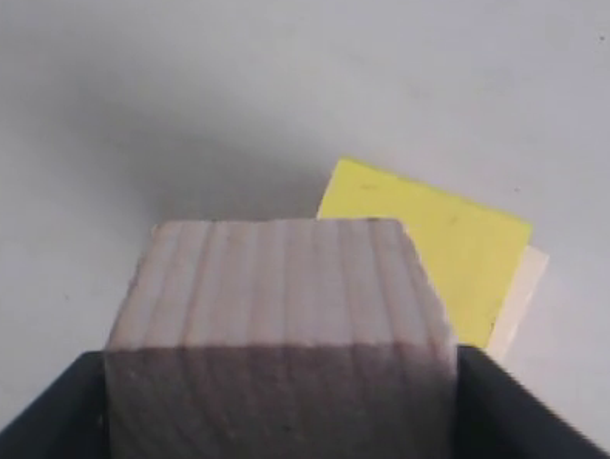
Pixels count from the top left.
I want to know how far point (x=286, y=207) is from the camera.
38.3cm
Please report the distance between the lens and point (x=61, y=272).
40.5cm
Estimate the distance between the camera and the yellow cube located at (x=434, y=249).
23.3cm
